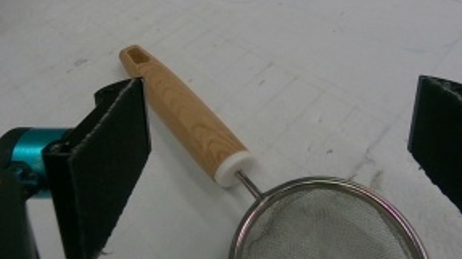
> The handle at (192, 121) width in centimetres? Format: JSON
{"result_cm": 2.1}
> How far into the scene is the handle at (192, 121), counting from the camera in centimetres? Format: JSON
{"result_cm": 16.6}
